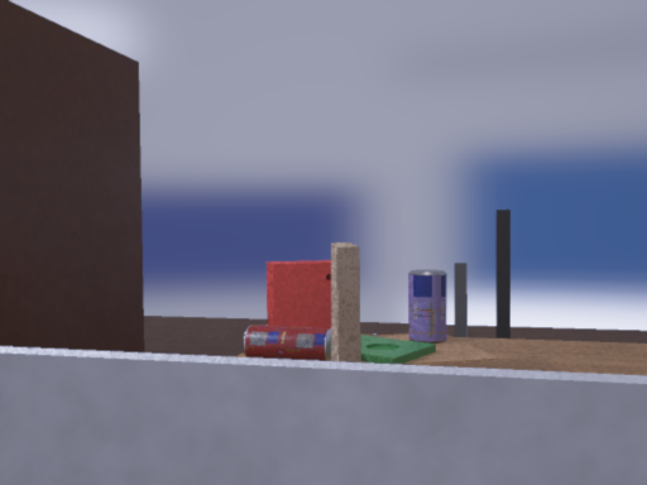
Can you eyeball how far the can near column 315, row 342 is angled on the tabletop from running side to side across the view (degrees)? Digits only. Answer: 17
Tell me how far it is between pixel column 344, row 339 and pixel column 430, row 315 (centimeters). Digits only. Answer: 36.1
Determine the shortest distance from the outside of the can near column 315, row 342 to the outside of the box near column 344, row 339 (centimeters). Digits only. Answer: 1.5
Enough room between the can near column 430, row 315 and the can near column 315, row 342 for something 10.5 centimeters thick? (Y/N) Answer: Y
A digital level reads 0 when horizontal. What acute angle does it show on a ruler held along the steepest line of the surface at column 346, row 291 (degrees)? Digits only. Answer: 90
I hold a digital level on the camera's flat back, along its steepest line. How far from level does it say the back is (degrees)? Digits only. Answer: 88
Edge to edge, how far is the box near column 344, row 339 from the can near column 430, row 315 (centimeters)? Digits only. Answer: 22.4
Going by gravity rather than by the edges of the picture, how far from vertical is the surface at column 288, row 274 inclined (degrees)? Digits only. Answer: 0
